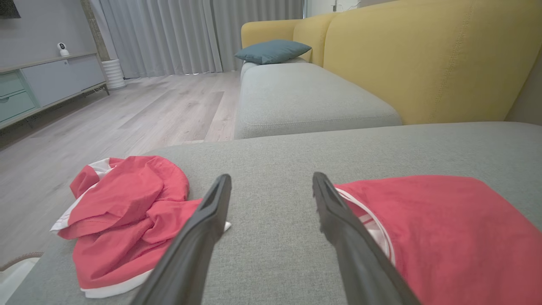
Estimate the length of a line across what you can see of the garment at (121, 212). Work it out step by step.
True size: about 20.0 cm
Edges: (77, 275), (161, 157)
Size in pixels = sqrt((161 - 77)^2 + (275 - 157)^2) = 145 px
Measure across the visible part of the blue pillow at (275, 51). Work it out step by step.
True size: about 65.6 cm
Edges: (235, 56), (310, 47)
Size in pixels = sqrt((310 - 235)^2 + (56 - 47)^2) = 76 px
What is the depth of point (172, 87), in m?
2.65
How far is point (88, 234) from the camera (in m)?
0.23
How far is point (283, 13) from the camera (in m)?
3.19
